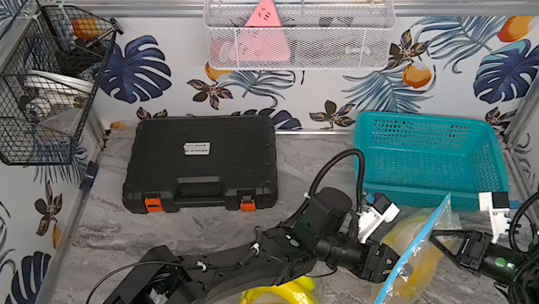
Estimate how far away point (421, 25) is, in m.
1.013
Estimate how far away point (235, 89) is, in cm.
117.0
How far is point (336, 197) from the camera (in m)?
0.700
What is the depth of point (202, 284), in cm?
50.8
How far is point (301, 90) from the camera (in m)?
1.170
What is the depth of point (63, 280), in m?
0.974
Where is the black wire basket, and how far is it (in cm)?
(29, 105), 85.8 cm
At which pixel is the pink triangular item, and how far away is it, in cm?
(263, 34), 93.9 cm
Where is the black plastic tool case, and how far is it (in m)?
(175, 155), 1.101 m
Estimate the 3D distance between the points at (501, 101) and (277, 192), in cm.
68.6
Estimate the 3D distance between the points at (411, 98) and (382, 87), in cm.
9.7
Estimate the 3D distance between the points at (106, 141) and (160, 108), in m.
0.186
